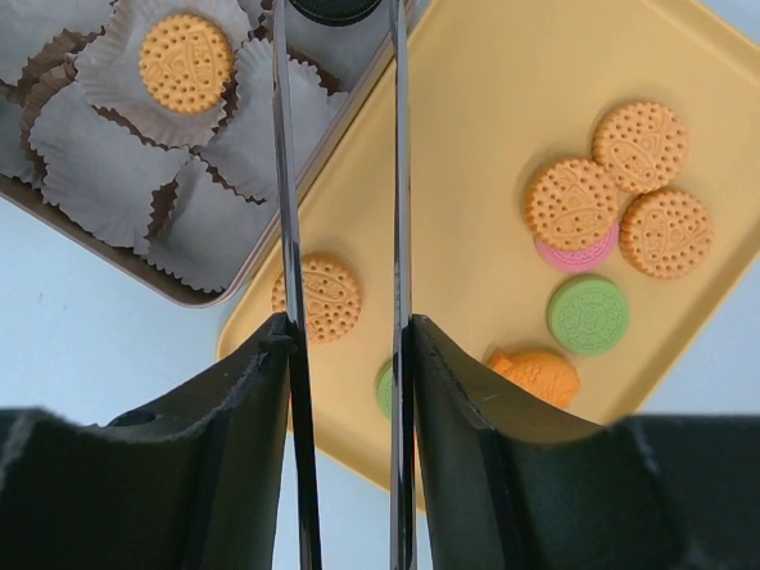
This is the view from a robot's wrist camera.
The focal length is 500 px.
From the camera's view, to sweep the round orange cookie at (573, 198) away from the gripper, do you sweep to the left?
No.
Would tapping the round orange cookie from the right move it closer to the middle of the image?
Yes.
